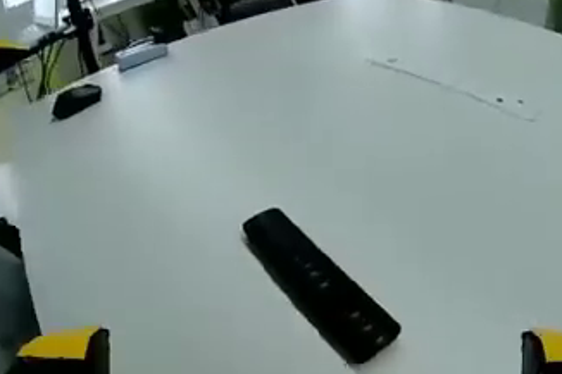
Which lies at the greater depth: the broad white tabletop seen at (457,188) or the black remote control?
The broad white tabletop
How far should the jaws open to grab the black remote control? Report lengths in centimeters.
About 4.2 cm
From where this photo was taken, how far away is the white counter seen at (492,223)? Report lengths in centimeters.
About 29.5 cm
